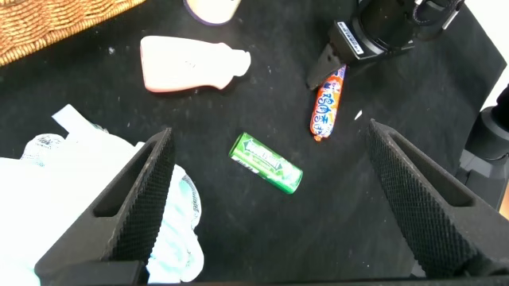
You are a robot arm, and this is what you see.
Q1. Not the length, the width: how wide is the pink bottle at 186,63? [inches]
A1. 2 inches

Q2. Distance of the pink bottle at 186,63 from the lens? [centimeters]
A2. 25 centimeters

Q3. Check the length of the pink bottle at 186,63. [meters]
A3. 0.11 meters

